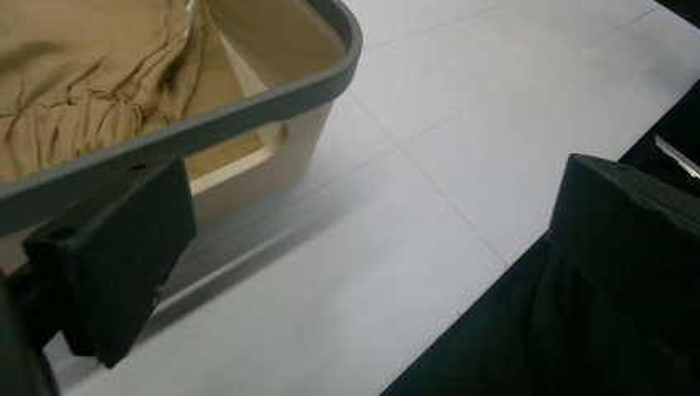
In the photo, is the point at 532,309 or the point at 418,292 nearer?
the point at 418,292

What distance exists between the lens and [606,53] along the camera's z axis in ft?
1.311

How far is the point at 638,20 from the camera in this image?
468 millimetres

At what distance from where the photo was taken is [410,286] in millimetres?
195

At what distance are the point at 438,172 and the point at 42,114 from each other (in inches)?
8.41

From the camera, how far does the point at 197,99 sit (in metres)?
0.209

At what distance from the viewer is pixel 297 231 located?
7.66 inches

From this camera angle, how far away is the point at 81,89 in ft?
0.520

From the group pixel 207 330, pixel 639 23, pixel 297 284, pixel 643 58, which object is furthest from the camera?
pixel 639 23

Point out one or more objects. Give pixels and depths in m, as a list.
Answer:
- cloth [81,81]: 0.162 m

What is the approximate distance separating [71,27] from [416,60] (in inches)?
9.45

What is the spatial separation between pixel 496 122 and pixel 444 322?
6.89 inches

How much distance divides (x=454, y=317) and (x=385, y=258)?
0.159ft

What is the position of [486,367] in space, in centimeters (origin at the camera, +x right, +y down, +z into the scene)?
(10.0, 12.3, 25.7)

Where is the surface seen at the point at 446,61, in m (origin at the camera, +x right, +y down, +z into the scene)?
(0.087, -0.120, 0.315)

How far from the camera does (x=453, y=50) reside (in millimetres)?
328

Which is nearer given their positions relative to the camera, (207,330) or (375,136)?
(207,330)

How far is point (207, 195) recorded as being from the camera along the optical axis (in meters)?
0.149
